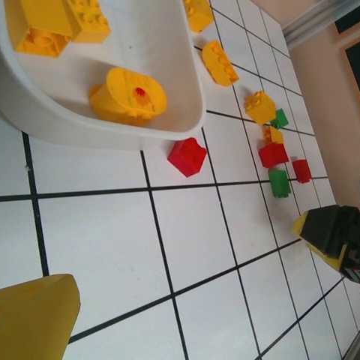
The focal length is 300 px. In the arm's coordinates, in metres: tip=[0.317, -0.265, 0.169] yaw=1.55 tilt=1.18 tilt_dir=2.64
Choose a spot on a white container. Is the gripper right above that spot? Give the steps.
White container: at (94, 120)
Going straight down, the gripper lands at: (35, 314)
Error right in the picture ~ -0.020 m (measured parallel to the ground, though from here the point appears right of the landing spot)
Error up in the picture ~ 0.106 m
Picture right, in the arm's axes = (cos(yaw), sin(yaw)) = (cos(1.55), sin(1.55)) = (0.021, 1.000)
Picture up, in the arm's axes = (-sin(yaw), cos(yaw)) = (-1.000, 0.021)
Move = error right * picture right + error up * picture up = -0.020 * (0.021, 1.000) + 0.106 * (-1.000, 0.021) = (-0.106, -0.018) m
New position = tip + move = (0.317, -0.265) + (-0.106, -0.018) = (0.211, -0.283) m
Distance to move = sqrt((-0.106)**2 + (-0.018)**2) = 0.108 m
Lined up (within 0.02 m)? 0.108 >= 0.02, so no
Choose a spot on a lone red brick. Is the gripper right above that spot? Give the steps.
Lone red brick: at (188, 156)
Going straight down, the gripper lands at: (35, 314)
Error right in the picture ~ 0.097 m
Error up in the picture ~ 0.156 m
Picture right, in the arm's axes = (cos(yaw), sin(yaw)) = (cos(1.55), sin(1.55)) = (0.021, 1.000)
Picture up, in the arm's axes = (-sin(yaw), cos(yaw)) = (-1.000, 0.021)
Move = error right * picture right + error up * picture up = 0.097 * (0.021, 1.000) + 0.156 * (-1.000, 0.021) = (-0.154, 0.100) m
New position = tip + move = (0.317, -0.265) + (-0.154, 0.100) = (0.163, -0.165) m
Distance to move = sqrt((-0.154)**2 + 0.100**2) = 0.184 m
Lined up (within 0.02 m)? 0.184 >= 0.02, so no
